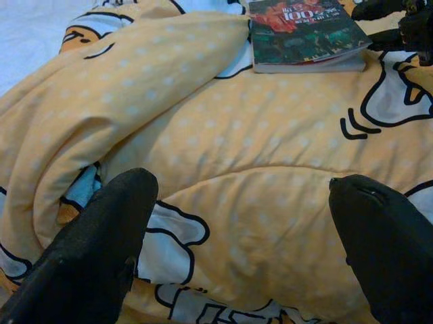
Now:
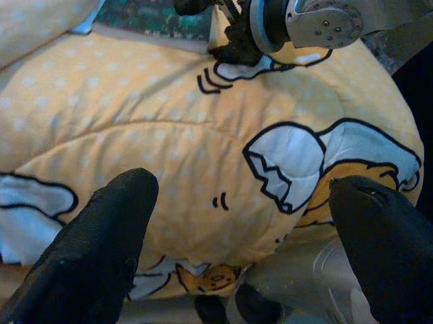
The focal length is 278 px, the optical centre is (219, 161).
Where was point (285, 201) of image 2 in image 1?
out of view
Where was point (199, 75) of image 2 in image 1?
[343, 118]
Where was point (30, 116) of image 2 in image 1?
[182, 153]
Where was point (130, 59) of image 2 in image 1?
[272, 102]
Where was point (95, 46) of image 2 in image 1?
[239, 89]
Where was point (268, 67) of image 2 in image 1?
[426, 113]
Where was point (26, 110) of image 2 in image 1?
[179, 147]
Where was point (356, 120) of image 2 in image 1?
out of view
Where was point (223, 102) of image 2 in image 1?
[370, 149]
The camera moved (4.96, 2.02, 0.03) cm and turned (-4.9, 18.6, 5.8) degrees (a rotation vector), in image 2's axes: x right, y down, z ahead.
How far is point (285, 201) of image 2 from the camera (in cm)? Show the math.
Match in image 1: out of view, so can't triangulate
Depth: about 36.0 cm
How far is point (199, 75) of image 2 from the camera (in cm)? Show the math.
Match in image 1: (343, 118)
Lens distortion: small
Corrected for the turn = (343, 118) rotated by (4.9, -18.6, -5.8) degrees = (241, 90)
Disparity in x = 241 - 199 = 42 px
Pixels from centre = 241 - 219 = 22 px
Depth = (focal length * move right - pixels from centre * move ahead) / disparity = (278 * 4.96 - 22 * 0.03) / 42 = (1378.88 - 0.66) / 42 = 1378.22 / 42 = 32.8 cm
